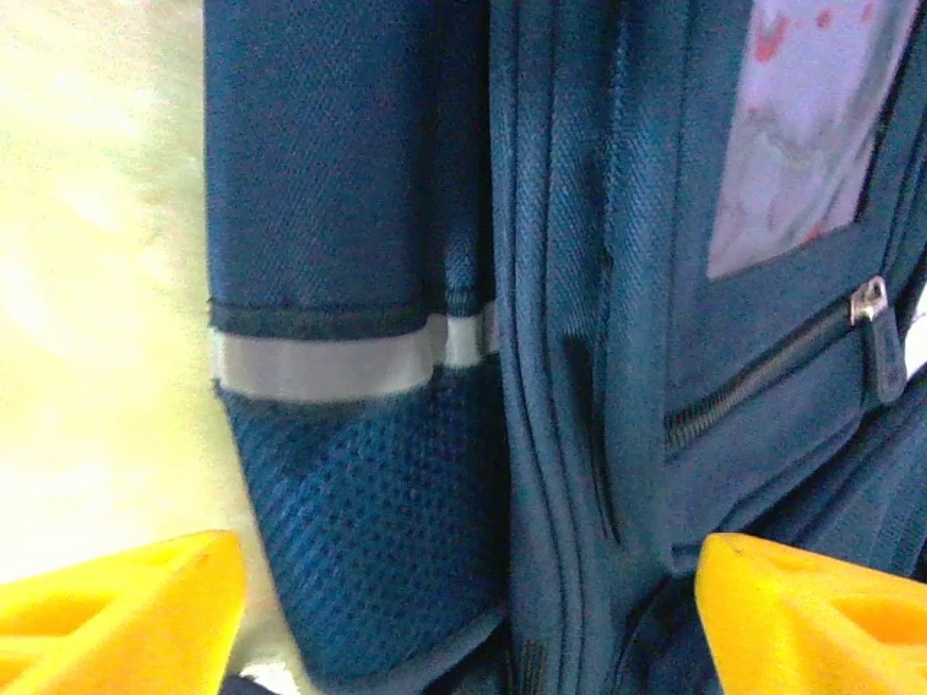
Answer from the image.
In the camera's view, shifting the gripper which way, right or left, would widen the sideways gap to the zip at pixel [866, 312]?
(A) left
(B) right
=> (A) left
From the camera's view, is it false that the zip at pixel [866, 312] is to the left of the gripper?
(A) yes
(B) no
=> (A) yes
